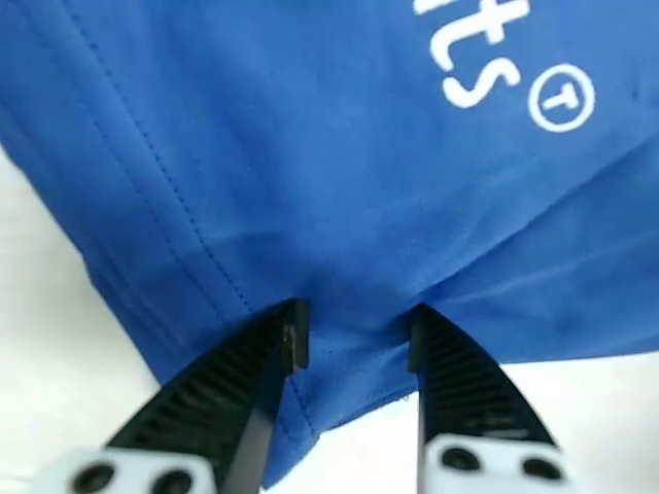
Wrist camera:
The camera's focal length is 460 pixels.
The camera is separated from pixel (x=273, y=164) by 0.112 meters.
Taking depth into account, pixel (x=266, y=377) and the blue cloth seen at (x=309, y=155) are 0.052 meters apart.
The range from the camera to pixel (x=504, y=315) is 0.140 meters.
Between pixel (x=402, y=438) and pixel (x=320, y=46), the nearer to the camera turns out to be pixel (x=320, y=46).
